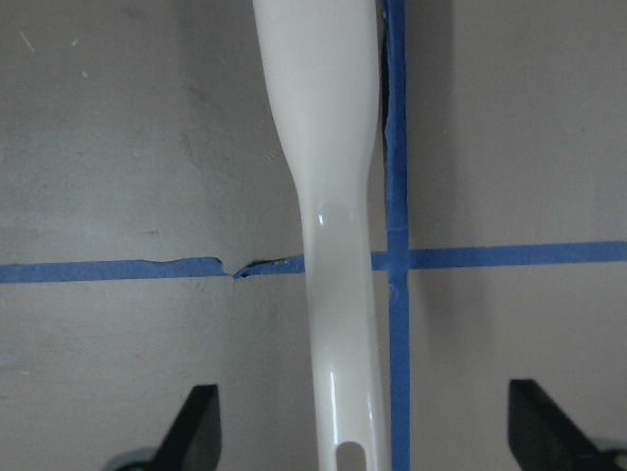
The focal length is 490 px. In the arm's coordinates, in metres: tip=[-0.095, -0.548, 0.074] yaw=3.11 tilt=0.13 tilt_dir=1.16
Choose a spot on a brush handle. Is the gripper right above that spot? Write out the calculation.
Brush handle: at (314, 6)
Where the gripper would land: (360, 388)
Error right in the picture: about -0.014 m
Error up in the picture: about 0.123 m
Picture right, in the arm's axes = (cos(yaw), sin(yaw)) = (cos(3.11), sin(3.11)) = (-1.000, 0.032)
Picture up, in the arm's axes = (-sin(yaw), cos(yaw)) = (-0.032, -1.000)
Move = error right * picture right + error up * picture up = -0.014 * (-1.000, 0.032) + 0.123 * (-0.032, -1.000) = (0.010, -0.123) m
New position = tip + move = (-0.095, -0.548) + (0.010, -0.123) = (-0.085, -0.671) m
Distance to move = sqrt(0.010^2 + (-0.123)^2) = 0.123 m
Lined up (within 0.02 m)? 0.123 >= 0.02, so no
